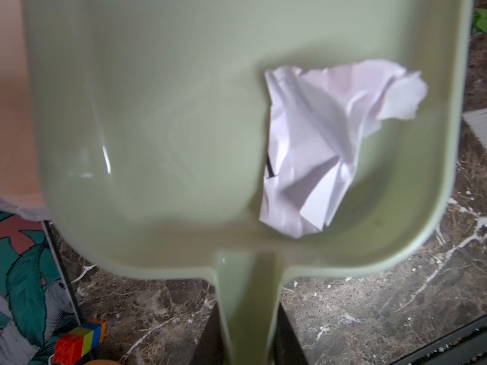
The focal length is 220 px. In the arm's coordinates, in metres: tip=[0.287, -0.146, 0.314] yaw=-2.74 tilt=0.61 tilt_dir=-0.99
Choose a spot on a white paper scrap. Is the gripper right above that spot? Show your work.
White paper scrap: at (331, 107)
Spot straight below the gripper: (267, 241)
Offset right in the picture ≈ 0.033 m
Offset up in the picture ≈ 0.073 m
Picture right, in the arm's axes = (cos(yaw), sin(yaw)) = (cos(-2.74), sin(-2.74)) = (-0.920, -0.391)
Picture up, in the arm's axes = (-sin(yaw), cos(yaw)) = (0.391, -0.920)
Move = offset right * picture right + offset up * picture up = 0.033 * (-0.920, -0.391) + 0.073 * (0.391, -0.920) = (-0.002, -0.080) m
Goal = tip + move = (0.287, -0.146) + (-0.002, -0.080) = (0.285, -0.226) m
Length of the move = sqrt((-0.002)^2 + (-0.080)^2) = 0.080 m
Lined up (within 0.02 m)? 0.080 >= 0.02, so no
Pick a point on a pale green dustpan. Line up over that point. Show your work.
Pale green dustpan: at (149, 65)
Spot straight below the gripper: (267, 241)
Offset right in the picture ≈ -0.034 m
Offset up in the picture ≈ 0.092 m
Picture right, in the arm's axes = (cos(yaw), sin(yaw)) = (cos(-2.74), sin(-2.74)) = (-0.920, -0.391)
Picture up, in the arm's axes = (-sin(yaw), cos(yaw)) = (0.391, -0.920)
Move = offset right * picture right + offset up * picture up = -0.034 * (-0.920, -0.391) + 0.092 * (0.391, -0.920) = (0.067, -0.071) m
Goal = tip + move = (0.287, -0.146) + (0.067, -0.071) = (0.354, -0.217) m
Length of the move = sqrt(0.067^2 + (-0.071)^2) = 0.098 m
Lined up before moving (within 0.02 m)? 0.098 >= 0.02, so no
